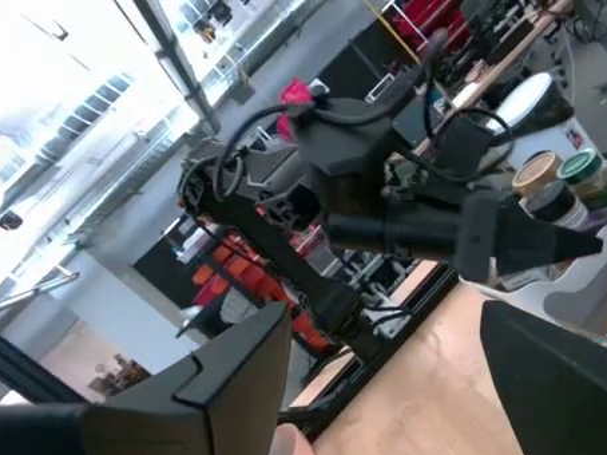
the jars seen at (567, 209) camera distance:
440 millimetres
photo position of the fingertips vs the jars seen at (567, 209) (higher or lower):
lower
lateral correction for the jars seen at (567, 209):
right
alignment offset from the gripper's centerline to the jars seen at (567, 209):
right by 219 millimetres, down by 65 millimetres
